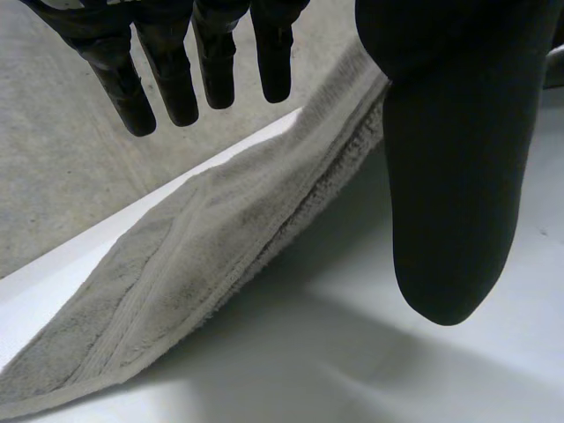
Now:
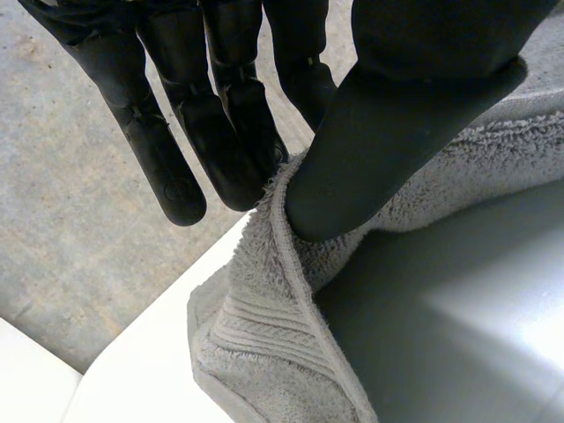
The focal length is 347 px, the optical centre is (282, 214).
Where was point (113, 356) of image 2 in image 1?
out of view
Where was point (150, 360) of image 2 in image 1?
out of view
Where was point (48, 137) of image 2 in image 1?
out of view
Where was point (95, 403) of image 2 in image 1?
out of view
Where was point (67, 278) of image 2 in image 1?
out of view
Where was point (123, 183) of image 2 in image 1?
out of view
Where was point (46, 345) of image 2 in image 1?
out of view
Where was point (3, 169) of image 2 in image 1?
out of view
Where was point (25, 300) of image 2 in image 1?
out of view
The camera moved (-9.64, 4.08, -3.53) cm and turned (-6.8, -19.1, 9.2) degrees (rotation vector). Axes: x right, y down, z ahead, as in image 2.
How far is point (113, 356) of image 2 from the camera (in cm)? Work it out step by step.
Match in image 1: out of view, so can't triangulate
Depth by eye ≈ 52.8 cm
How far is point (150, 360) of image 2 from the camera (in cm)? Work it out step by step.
Match in image 1: out of view, so can't triangulate
Depth by eye ≈ 42.5 cm
